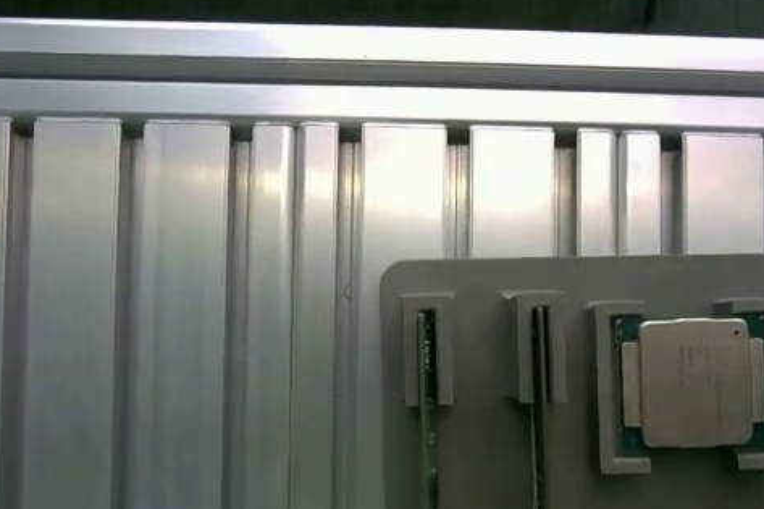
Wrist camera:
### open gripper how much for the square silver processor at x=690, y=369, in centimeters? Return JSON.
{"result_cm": 4.8}

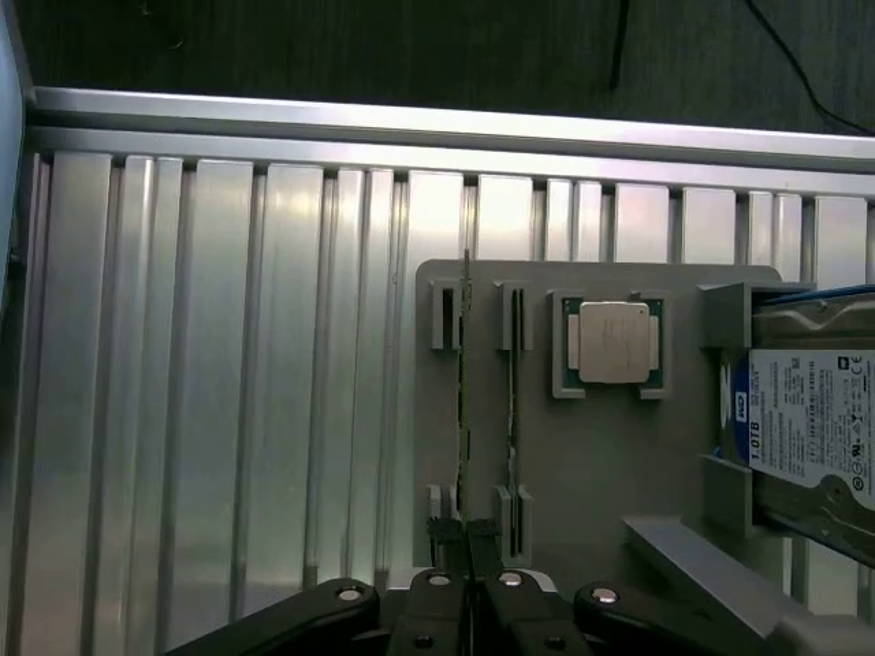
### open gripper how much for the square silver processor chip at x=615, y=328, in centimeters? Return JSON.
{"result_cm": 3.8}

